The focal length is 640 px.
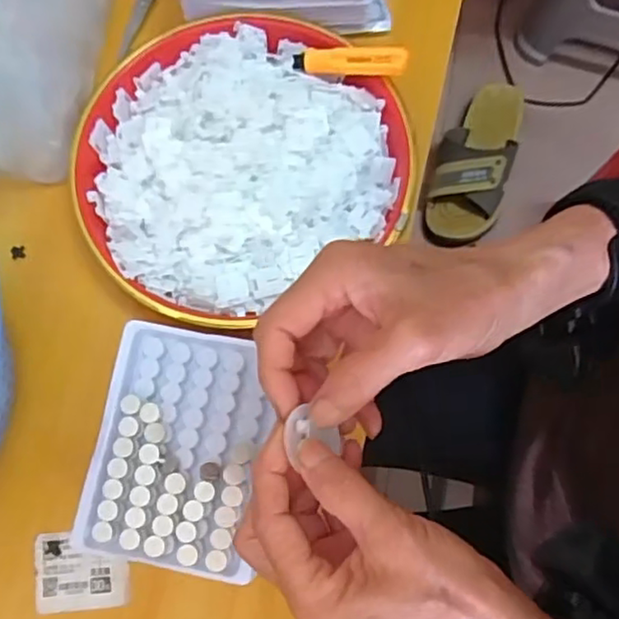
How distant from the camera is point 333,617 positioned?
224mm

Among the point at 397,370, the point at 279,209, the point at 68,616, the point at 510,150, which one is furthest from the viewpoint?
the point at 510,150

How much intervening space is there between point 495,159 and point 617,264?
0.69 metres

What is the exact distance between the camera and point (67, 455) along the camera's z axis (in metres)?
0.40

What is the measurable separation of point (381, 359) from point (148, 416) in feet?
0.48

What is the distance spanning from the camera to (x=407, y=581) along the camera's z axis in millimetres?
224

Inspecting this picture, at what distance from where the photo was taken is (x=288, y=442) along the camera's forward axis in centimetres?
26.1

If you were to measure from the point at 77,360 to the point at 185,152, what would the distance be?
153mm

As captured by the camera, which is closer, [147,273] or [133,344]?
[133,344]

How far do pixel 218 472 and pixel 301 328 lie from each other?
0.339 feet

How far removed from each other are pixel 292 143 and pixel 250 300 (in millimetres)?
104

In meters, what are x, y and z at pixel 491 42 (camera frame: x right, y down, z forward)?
(0.288, -0.406, 1.119)

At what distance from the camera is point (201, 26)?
0.48m

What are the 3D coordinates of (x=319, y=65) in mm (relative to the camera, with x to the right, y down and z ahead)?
(6, -156, 468)

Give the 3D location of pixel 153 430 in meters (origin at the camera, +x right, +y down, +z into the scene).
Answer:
(-0.084, 0.067, 0.335)

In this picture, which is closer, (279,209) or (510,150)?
(279,209)

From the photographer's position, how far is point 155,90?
1.541 feet

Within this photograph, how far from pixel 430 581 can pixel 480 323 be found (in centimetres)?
10.5

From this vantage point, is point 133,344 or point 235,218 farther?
point 235,218

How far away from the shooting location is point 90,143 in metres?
0.46

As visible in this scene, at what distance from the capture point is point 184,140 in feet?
1.46

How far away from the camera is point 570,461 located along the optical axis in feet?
1.19

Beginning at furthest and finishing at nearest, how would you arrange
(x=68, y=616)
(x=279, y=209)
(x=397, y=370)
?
(x=279, y=209), (x=68, y=616), (x=397, y=370)
